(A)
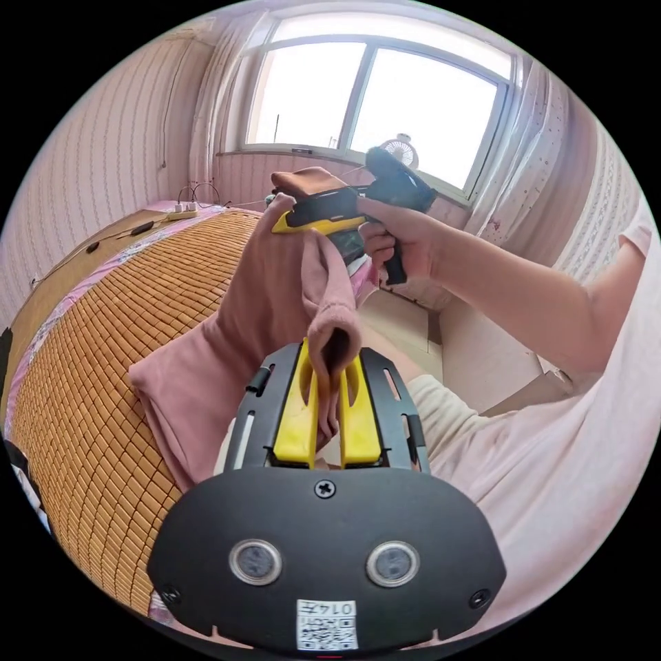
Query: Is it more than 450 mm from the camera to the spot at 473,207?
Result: yes
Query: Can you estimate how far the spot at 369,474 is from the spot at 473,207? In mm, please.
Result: Close to 1637 mm.
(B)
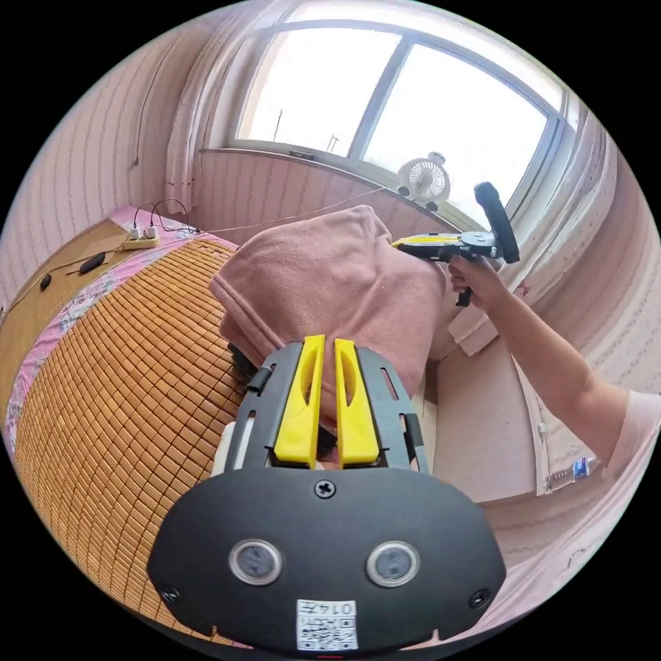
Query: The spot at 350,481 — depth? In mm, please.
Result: Somewhere near 47 mm.
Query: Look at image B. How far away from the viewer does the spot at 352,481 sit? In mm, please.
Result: Estimated at 47 mm.
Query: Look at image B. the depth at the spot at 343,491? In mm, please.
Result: Somewhere near 45 mm.
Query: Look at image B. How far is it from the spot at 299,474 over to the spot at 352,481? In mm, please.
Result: 16 mm or so.
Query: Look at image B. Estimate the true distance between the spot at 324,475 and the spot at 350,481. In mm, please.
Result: approx 8 mm
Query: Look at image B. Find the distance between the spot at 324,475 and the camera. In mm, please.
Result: That's 49 mm.
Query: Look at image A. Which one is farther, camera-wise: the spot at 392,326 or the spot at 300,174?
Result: The spot at 392,326 is further away.
